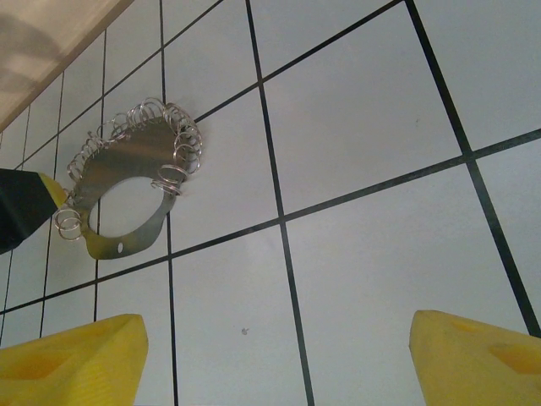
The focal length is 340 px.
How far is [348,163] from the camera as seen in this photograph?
0.180 metres

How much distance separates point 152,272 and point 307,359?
5.52 inches

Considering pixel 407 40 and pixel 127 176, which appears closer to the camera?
pixel 407 40

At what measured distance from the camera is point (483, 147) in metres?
0.145

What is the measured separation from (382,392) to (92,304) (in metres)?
0.253

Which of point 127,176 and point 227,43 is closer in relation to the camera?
point 227,43

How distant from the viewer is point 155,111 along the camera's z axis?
0.298 m

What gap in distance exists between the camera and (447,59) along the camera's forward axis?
161 mm

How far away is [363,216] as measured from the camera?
16.9 centimetres

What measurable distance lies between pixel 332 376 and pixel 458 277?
2.97 inches

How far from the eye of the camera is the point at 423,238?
0.495ft

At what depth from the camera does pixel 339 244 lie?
0.569 feet

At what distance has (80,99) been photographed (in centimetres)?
39.4

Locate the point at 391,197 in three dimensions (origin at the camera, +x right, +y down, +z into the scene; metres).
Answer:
(0.059, -0.004, 0.163)

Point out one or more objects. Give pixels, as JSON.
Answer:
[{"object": "keyring", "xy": [127, 161]}]

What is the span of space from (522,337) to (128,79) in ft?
1.212

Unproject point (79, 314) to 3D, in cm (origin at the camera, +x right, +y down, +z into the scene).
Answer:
(-17.4, 9.8, 30.2)

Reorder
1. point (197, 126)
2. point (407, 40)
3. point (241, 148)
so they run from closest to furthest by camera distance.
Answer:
point (407, 40) → point (241, 148) → point (197, 126)
